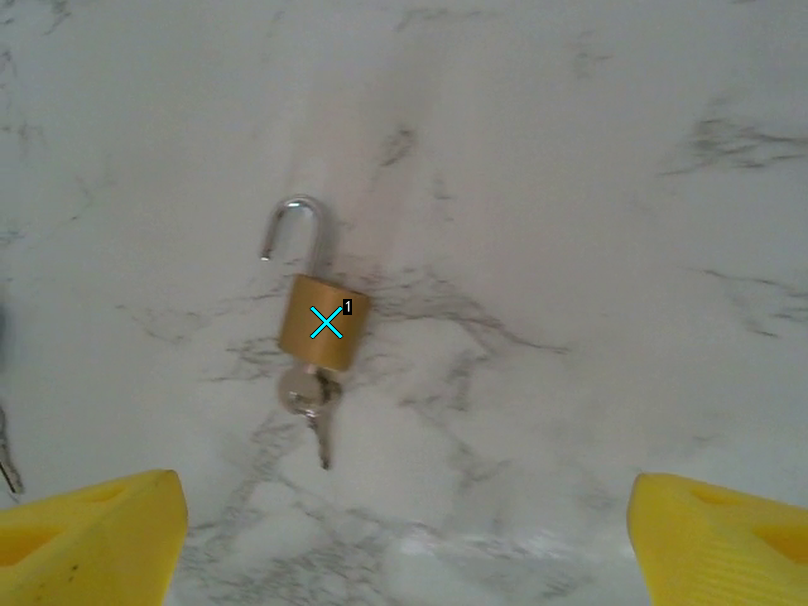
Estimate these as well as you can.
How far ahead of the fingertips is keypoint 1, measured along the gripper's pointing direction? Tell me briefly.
Looks like 0.063 m.
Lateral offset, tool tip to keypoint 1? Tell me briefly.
For keypoint 1: 0.024 m to the left.
